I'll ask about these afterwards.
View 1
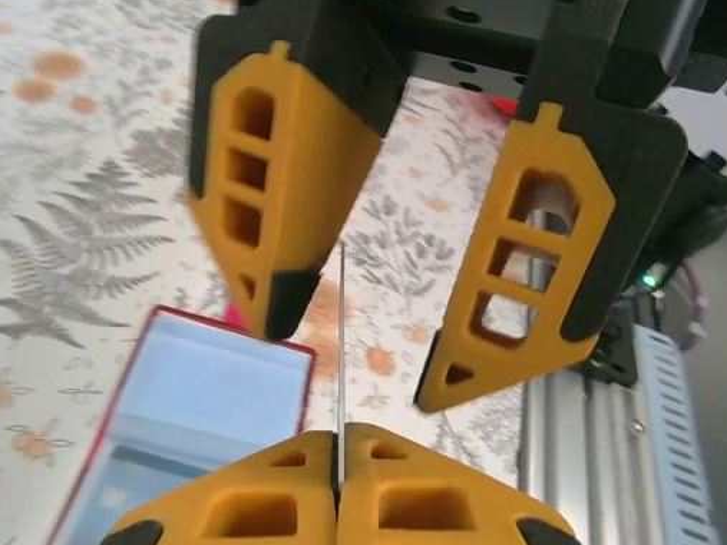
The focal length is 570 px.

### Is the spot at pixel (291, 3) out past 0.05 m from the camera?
Yes.

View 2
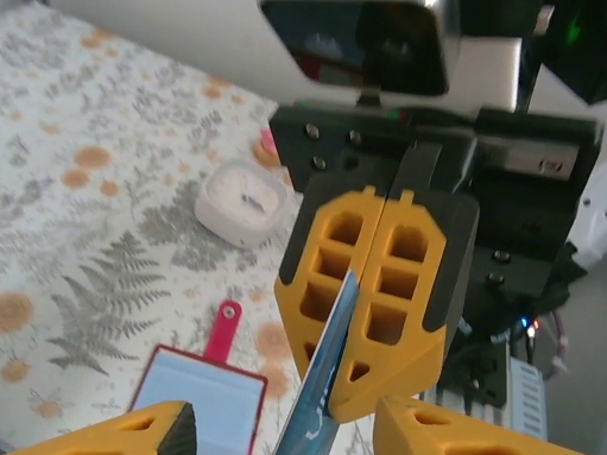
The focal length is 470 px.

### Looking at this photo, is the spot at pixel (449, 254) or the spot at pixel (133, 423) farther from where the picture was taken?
spot at pixel (449, 254)

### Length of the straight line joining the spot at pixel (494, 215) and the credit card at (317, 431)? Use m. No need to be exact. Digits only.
0.09

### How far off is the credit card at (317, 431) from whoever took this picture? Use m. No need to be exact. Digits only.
0.12

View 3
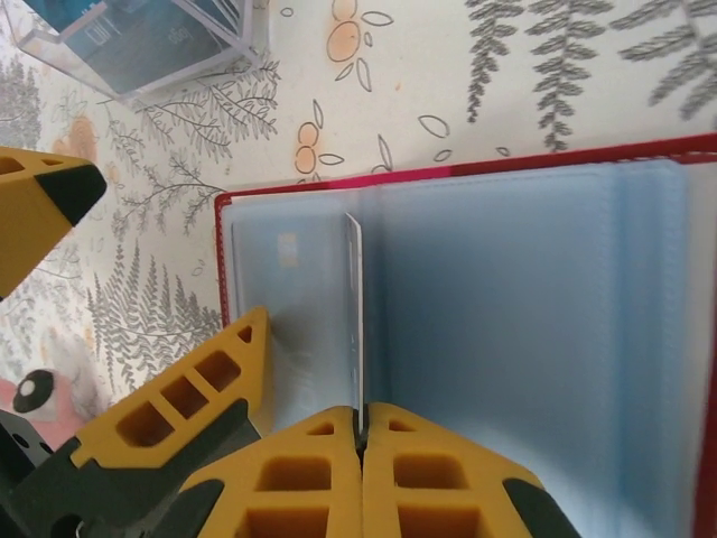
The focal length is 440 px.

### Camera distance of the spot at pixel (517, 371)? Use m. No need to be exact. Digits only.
0.10

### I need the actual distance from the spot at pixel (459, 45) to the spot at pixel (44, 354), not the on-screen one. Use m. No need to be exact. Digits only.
0.42

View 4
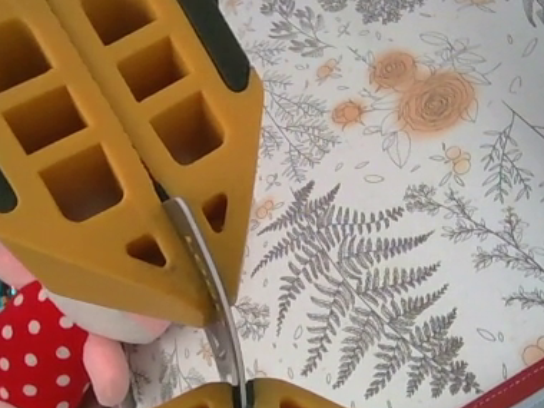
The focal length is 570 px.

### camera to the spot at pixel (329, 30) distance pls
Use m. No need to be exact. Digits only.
0.41

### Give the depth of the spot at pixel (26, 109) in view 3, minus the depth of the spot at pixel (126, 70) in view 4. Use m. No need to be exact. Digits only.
0.23

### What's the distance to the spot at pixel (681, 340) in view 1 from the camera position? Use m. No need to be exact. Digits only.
0.48

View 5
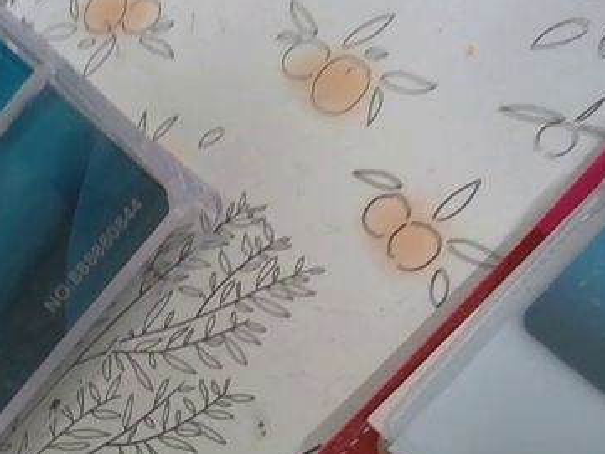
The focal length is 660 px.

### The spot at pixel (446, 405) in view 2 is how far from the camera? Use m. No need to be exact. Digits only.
0.45

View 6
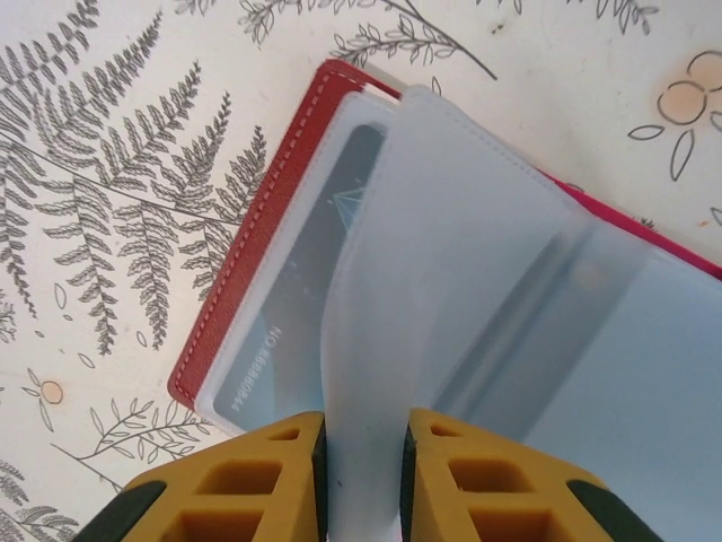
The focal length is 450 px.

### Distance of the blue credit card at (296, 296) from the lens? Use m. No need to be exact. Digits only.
0.12

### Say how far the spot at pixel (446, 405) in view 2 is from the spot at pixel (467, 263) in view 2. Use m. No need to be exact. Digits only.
0.37

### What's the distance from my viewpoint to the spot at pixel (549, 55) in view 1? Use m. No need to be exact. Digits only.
0.09

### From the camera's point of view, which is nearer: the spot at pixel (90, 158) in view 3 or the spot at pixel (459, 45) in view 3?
spot at pixel (459, 45) in view 3

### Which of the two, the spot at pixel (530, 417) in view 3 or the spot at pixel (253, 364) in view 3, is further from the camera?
spot at pixel (253, 364) in view 3

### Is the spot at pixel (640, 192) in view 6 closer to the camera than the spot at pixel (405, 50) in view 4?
Yes.

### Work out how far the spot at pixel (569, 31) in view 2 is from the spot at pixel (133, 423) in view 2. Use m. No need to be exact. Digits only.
0.24

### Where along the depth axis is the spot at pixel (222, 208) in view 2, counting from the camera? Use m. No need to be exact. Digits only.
0.48

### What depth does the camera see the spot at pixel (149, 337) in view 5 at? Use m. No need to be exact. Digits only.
0.13

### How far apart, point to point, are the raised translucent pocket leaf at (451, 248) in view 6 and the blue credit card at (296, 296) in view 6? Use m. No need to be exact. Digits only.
0.04

